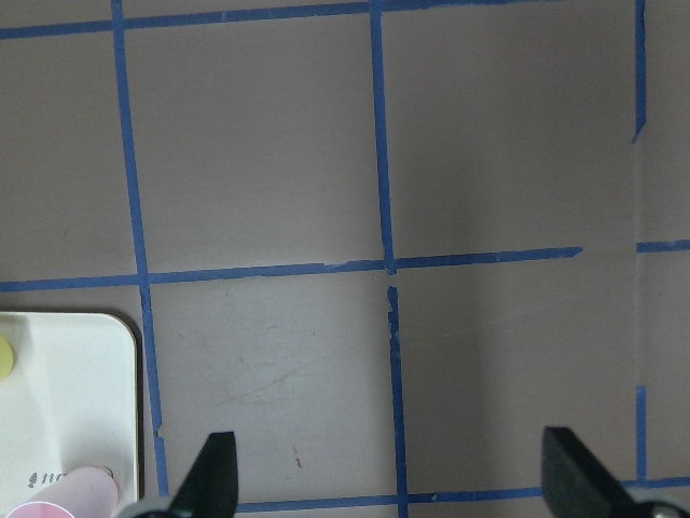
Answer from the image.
1. How far off is the cream rectangular plastic tray near (64, 399) from whoever took this picture? Roughly is fine. Don't use digits.
four hundred ninety-nine millimetres
2. Work out how far the surface at (623, 95) is from the camera's viewpoint. Roughly is fine. Don't use digits.
four hundred sixty-eight millimetres
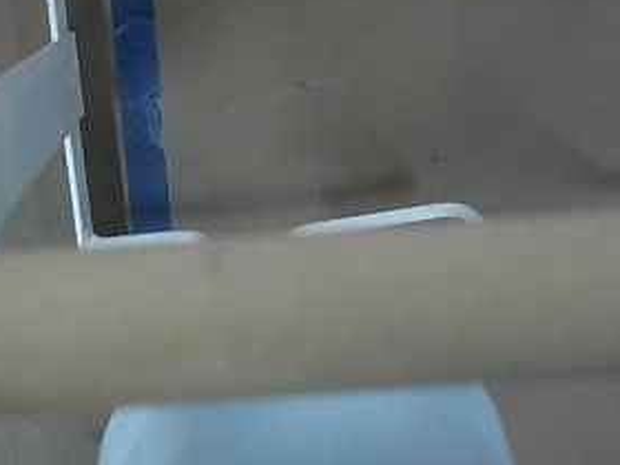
3. How far off is the wooden peg near (260, 319) from whoever took this picture? Roughly is fine. Don't use digits.
seventy-six millimetres
4. Work out how far the surface at (300, 346) is from the camera's viewpoint. Roughly is fine. Don't use digits.
seventy-seven millimetres
